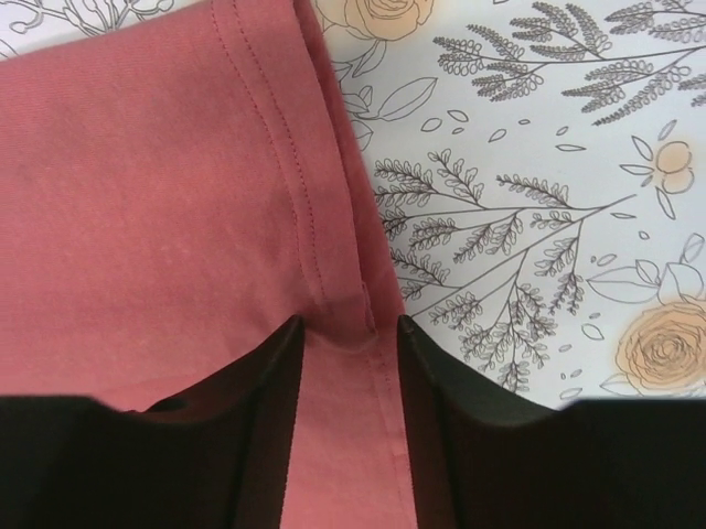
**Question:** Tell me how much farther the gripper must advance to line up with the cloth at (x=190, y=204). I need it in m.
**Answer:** 0.025

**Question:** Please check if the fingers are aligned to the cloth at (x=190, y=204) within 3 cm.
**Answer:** No.

